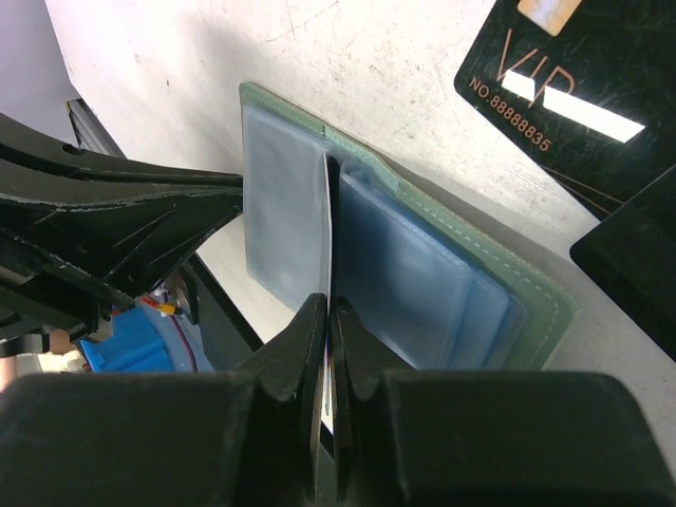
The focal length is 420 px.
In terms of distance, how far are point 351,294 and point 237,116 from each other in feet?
0.366

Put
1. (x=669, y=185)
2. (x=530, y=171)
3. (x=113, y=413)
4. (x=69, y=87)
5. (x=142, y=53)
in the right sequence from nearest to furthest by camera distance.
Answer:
(x=113, y=413)
(x=669, y=185)
(x=530, y=171)
(x=142, y=53)
(x=69, y=87)

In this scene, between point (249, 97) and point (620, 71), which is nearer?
point (620, 71)

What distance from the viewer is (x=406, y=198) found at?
0.119m

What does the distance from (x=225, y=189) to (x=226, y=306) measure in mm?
176

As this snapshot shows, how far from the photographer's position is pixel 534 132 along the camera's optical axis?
0.303 ft

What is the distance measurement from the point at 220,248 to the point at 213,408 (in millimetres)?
279

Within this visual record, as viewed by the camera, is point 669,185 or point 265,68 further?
point 265,68

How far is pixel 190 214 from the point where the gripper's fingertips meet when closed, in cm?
9.4

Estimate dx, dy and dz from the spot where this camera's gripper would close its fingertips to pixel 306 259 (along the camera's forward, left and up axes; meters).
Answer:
(0.019, 0.009, 0.016)

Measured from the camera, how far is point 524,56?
8.8 centimetres

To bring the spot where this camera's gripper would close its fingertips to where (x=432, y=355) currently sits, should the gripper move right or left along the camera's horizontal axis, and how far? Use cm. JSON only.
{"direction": "right", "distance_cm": 3.3}

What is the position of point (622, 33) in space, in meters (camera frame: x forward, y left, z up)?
(0.074, -0.051, 0.039)

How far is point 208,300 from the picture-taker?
38.0 cm

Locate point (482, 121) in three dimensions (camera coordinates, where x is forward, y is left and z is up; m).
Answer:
(0.102, -0.036, 0.032)

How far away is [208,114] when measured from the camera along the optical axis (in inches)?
9.01

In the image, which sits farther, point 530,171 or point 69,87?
point 69,87

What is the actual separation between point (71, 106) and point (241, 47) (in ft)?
1.742

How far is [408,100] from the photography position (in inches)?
4.62

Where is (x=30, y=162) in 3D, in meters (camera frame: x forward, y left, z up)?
(0.169, 0.126, 0.037)

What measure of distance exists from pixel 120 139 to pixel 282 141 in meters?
0.335

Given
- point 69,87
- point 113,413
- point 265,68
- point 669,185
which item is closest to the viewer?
point 113,413

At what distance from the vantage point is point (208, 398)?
0.032 m

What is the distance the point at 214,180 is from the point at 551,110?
157mm

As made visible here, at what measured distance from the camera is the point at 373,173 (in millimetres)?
128

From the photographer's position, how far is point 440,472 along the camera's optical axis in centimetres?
2.9

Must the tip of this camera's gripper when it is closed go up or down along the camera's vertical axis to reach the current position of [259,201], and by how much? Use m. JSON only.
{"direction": "up", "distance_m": 0.042}
